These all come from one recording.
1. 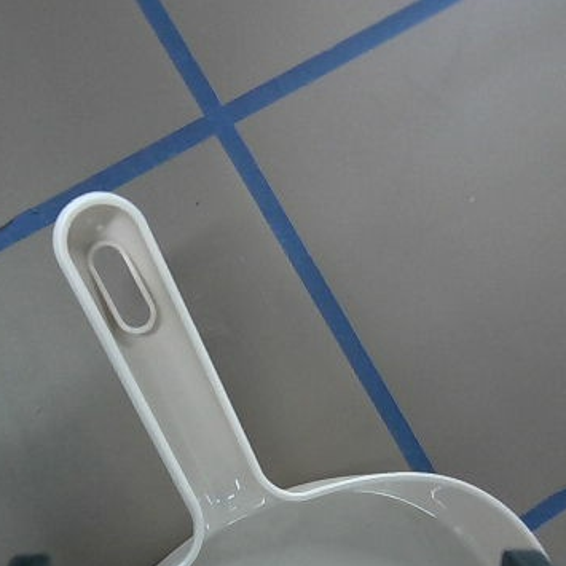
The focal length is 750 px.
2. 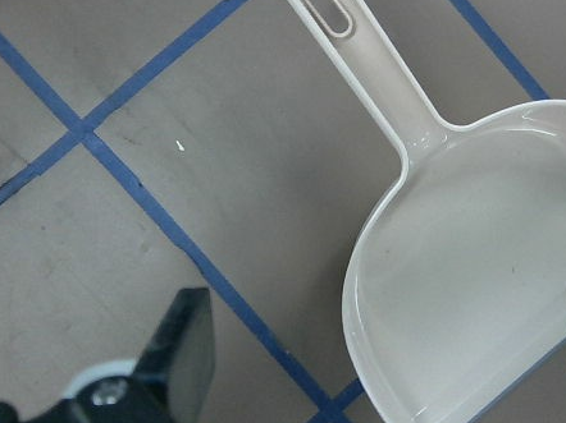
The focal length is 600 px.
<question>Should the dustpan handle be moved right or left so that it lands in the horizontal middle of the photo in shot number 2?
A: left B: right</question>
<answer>A</answer>
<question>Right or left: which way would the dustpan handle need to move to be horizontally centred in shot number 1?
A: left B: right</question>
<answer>B</answer>
